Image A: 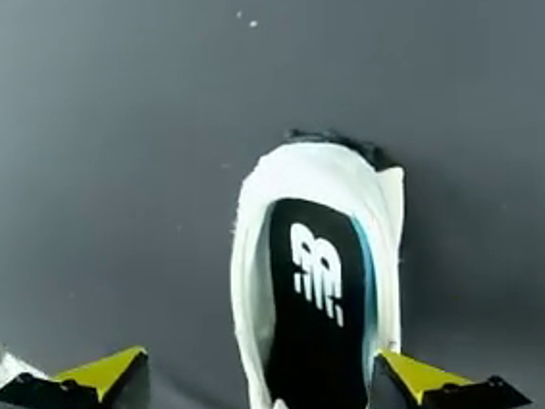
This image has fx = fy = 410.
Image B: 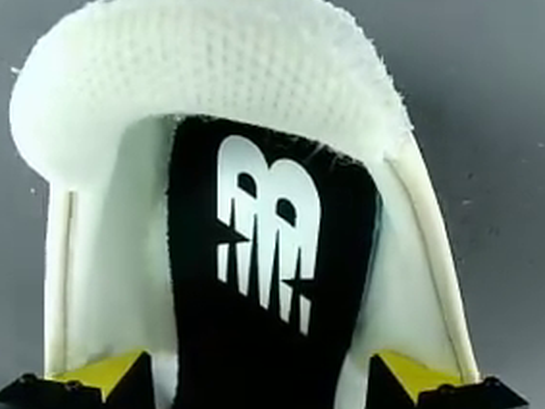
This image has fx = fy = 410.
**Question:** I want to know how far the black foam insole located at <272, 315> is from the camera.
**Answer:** 11.8 centimeters

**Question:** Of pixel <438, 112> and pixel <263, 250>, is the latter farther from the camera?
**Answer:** no

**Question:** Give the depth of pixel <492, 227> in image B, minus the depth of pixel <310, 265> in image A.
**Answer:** -4.8 centimeters

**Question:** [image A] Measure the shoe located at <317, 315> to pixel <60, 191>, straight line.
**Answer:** 24.4 centimeters

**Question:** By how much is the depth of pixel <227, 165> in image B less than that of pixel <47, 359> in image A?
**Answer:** 24.7 centimeters

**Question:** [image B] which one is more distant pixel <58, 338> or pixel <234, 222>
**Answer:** pixel <234, 222>

